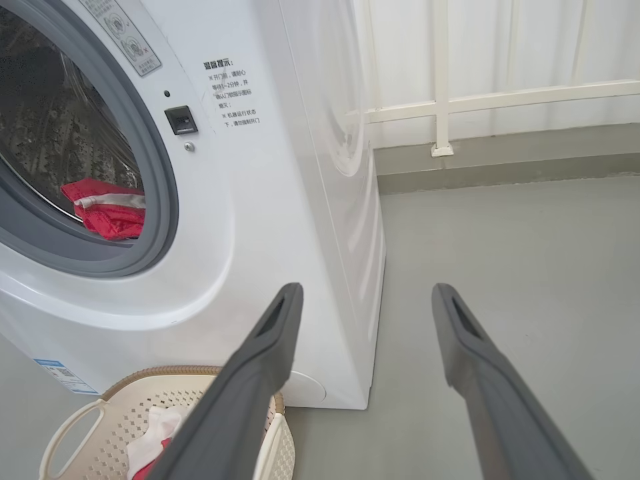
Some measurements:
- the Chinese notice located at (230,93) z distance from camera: 246 millimeters.
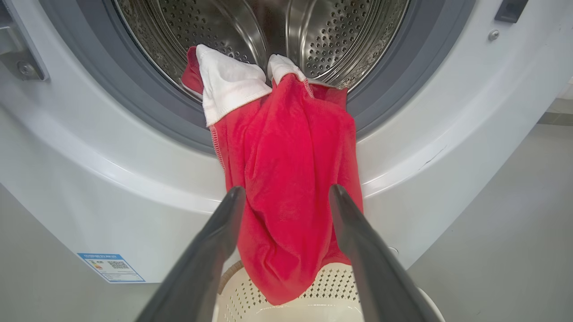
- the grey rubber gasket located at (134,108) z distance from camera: 204 millimeters.
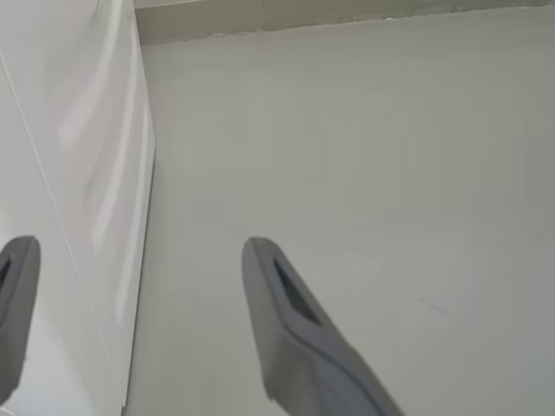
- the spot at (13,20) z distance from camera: 209 millimeters.
